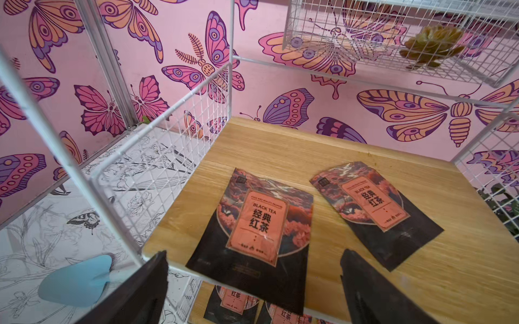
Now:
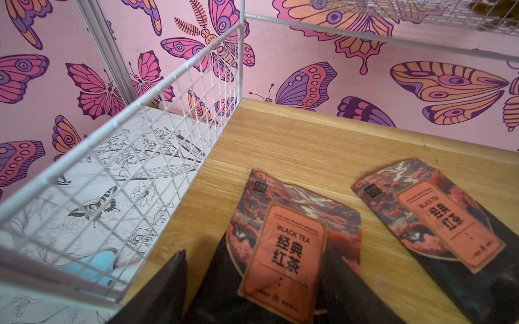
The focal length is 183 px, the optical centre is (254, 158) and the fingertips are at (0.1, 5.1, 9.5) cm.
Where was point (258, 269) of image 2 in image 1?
[240, 231]
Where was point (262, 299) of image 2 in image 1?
[242, 249]
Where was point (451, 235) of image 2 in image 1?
[373, 210]
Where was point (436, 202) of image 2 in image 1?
[367, 190]
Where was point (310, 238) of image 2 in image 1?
[276, 210]
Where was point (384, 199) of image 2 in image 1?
[330, 187]
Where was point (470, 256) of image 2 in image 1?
[383, 222]
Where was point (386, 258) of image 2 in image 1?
[329, 225]
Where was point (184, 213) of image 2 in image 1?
[185, 196]
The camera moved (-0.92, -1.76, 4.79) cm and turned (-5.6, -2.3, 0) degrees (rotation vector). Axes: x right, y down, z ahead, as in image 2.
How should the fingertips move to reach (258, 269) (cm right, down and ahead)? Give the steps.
In image 1: (240, 231)
Lens distortion: small
Without the rotation = (240, 231) rotated by (5.6, 2.3, 0) degrees = (248, 211)
Shift in y = 211 - 269 = -58 px
Pixels from centre = 211 - 158 = 53 px
Depth = (focal length × move down - pixels from centre × move ahead) / shift = (183 × (-1.76) - 53 × 4.79) / (-58) = (-322.08 - 253.87) / (-58) = -575.95 / (-58) = 9.9 cm
Right of the camera ≈ 0.2 cm
Down from the camera ≈ 5.6 cm
From the fingertips = (right, down, depth) - fingertips = (0.2, 5.6, 9.9) - (0.1, 5.1, 9.5) = (0.1, 0.5, 0.4) cm
If I closed now, would that point be between the fingertips? yes
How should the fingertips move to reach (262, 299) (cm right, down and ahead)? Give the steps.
In image 1: (242, 249)
Lens distortion: small
Without the rotation = (242, 249) rotated by (5.6, 2.3, 0) degrees = (250, 228)
Shift in y = 228 - 299 = -71 px
Pixels from centre = 228 - 158 = 70 px
Depth = (focal length × move down - pixels from centre × move ahead) / shift = (183 × (-1.76) - 70 × 4.79) / (-71) = (-322.08 - 335.3) / (-71) = -657.38 / (-71) = 9.3 cm
Right of the camera ≈ 0.4 cm
Down from the camera ≈ 6.6 cm
From the fingertips = (right, down, depth) - fingertips = (0.4, 6.6, 9.3) - (0.1, 5.1, 9.5) = (0.3, 1.5, -0.2) cm
If I closed now, would that point be between the fingertips? maybe
